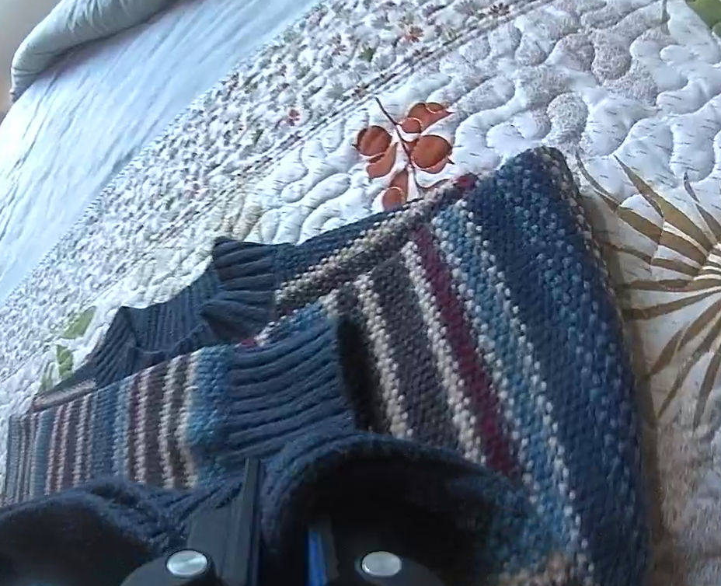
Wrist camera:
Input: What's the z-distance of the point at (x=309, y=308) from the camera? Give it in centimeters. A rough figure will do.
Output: about 22 cm
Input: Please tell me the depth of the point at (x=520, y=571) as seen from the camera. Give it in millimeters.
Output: about 116 mm
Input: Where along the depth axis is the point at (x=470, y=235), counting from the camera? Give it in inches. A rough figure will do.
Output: about 7 in
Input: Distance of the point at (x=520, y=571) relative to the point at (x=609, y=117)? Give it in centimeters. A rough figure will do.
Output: about 18 cm
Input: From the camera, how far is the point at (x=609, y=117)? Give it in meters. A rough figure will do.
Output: about 0.18 m
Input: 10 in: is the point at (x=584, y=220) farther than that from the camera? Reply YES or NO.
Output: NO
